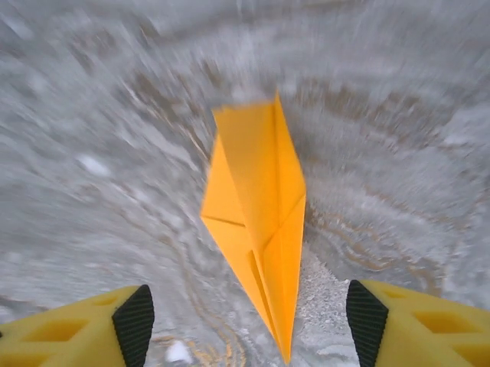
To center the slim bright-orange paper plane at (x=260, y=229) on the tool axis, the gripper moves 1.0 centimeters to the right and 5.4 centimeters down.
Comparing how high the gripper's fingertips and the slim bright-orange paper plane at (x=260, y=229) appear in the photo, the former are lower.
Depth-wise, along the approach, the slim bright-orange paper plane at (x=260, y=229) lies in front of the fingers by 11.7 centimeters.
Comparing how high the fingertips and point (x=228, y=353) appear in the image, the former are higher.
